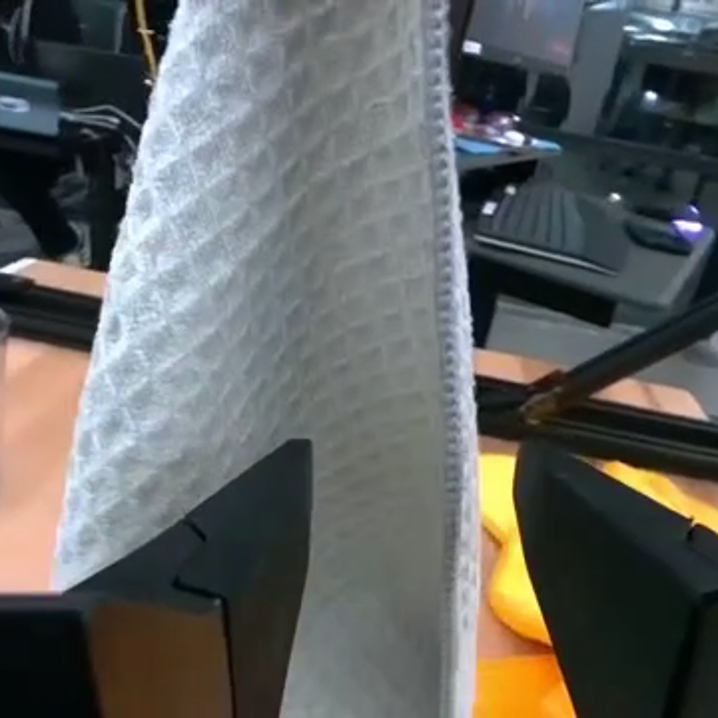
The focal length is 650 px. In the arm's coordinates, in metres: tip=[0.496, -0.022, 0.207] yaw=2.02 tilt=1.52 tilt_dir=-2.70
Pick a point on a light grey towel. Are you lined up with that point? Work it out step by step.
Light grey towel: at (284, 316)
Going straight down, the gripper lands at: (360, 682)
Offset right in the image ≈ -0.027 m
Offset up in the image ≈ 0.015 m
Image right, in the arm's axes = (cos(yaw), sin(yaw)) = (cos(2.02), sin(2.02)) = (-0.434, 0.901)
Image up, in the arm's axes = (-sin(yaw), cos(yaw)) = (-0.901, -0.434)
Move = offset right × image right + offset up × image up = -0.027 × (-0.434, 0.901) + 0.015 × (-0.901, -0.434) = (-0.002, -0.031) m
Goal = tip + move = (0.496, -0.022) + (-0.002, -0.031) = (0.494, -0.053) m
Distance to move = √((-0.002)² + (-0.031)²) = 0.031 m
Lined up (within 0.02 m)? 0.031 ≥ 0.02, so no
